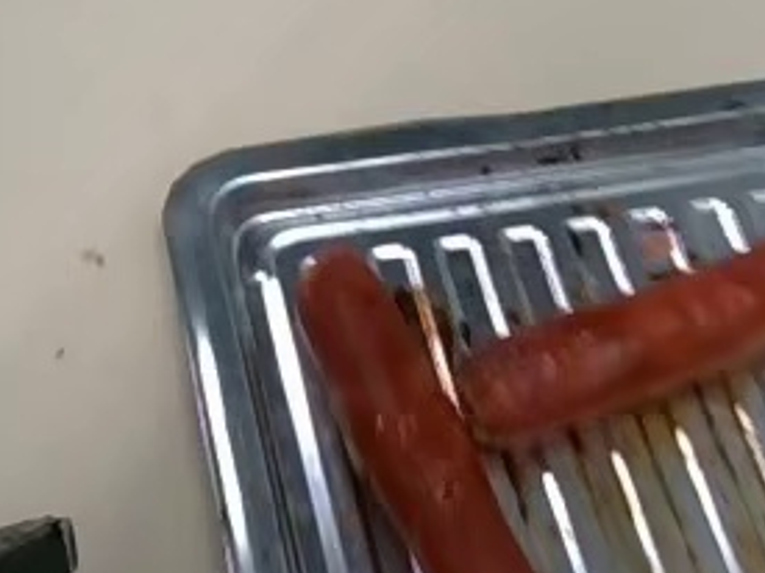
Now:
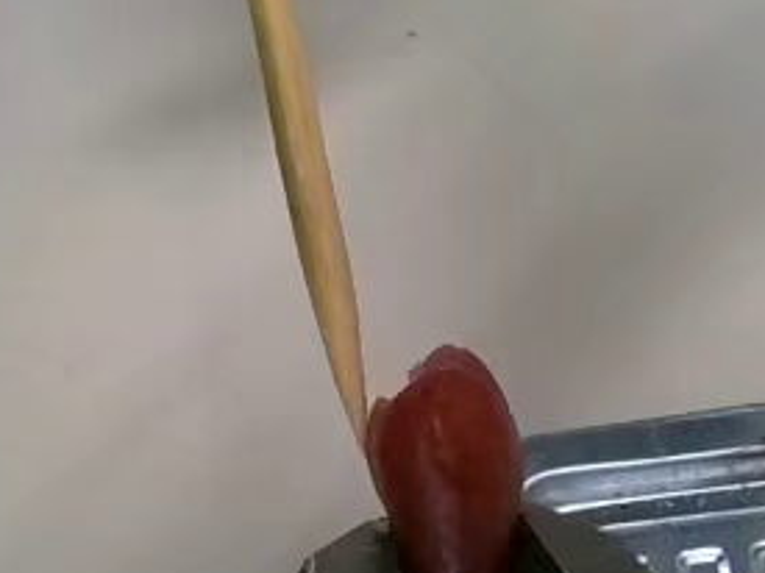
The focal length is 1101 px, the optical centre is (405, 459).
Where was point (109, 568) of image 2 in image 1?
out of view
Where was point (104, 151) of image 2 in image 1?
out of view
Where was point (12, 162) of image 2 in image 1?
out of view
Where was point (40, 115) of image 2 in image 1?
out of view
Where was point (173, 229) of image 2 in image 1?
out of view
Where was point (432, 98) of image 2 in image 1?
out of view
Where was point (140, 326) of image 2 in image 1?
out of view
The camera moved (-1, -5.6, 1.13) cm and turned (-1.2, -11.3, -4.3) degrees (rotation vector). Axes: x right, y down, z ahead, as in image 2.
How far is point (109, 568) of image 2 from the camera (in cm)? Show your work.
Match in image 1: out of view, so can't triangulate
Depth by eye ~ 18.4 cm
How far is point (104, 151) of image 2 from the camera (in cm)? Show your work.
Match in image 1: out of view, so can't triangulate
Depth by eye ~ 22.0 cm
